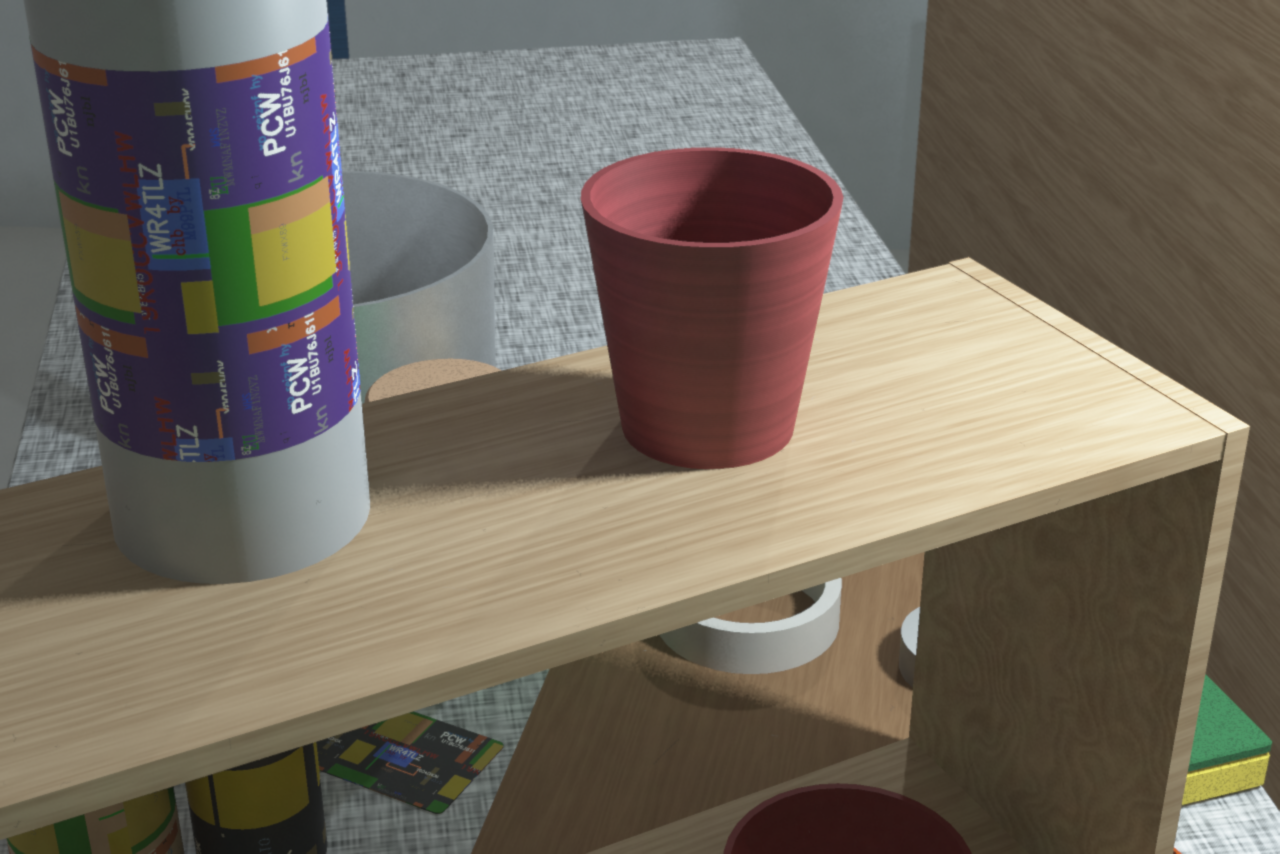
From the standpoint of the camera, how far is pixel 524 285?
1.267 m

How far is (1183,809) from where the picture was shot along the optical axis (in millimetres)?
799

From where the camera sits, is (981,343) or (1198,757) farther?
(1198,757)

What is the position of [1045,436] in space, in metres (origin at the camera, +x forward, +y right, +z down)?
(0.597, 0.130, 0.003)

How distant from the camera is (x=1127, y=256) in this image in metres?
1.360

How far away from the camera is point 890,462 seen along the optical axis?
1.912ft

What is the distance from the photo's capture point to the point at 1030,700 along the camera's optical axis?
28.90 inches

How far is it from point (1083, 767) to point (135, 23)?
17.94 inches

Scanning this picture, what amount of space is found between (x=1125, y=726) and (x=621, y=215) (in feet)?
0.892

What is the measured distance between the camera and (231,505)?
513 millimetres

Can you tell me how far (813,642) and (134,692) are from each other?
46.0 centimetres

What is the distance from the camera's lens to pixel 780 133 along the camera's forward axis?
1523mm

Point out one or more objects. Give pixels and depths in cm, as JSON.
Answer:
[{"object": "card", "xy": [409, 759], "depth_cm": 82.9}]

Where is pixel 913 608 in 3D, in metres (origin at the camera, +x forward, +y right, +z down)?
(0.930, 0.137, 0.091)

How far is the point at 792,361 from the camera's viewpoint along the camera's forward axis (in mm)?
568

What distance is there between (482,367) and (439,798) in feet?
0.705

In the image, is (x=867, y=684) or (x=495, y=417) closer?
(x=495, y=417)

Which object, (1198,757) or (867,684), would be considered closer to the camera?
(1198,757)
